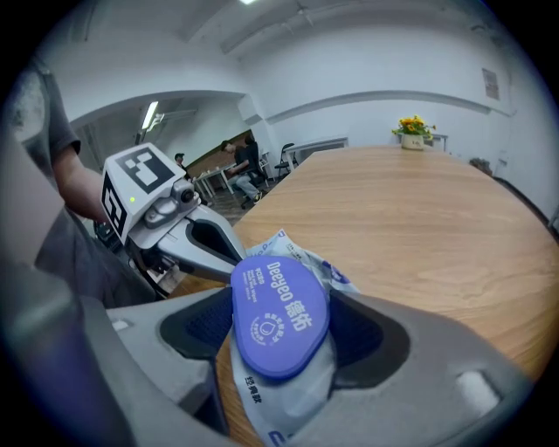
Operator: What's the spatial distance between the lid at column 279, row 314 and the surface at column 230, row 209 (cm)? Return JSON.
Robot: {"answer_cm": 260}
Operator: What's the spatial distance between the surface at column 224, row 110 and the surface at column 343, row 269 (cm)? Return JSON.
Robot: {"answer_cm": 383}
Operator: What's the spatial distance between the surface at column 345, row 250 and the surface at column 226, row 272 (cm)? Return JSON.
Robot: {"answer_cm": 14}
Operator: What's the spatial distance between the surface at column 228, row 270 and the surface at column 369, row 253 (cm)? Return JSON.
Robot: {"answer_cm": 16}
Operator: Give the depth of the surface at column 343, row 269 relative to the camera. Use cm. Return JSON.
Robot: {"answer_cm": 13}
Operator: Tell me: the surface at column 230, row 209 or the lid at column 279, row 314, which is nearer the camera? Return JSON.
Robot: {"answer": "lid at column 279, row 314"}
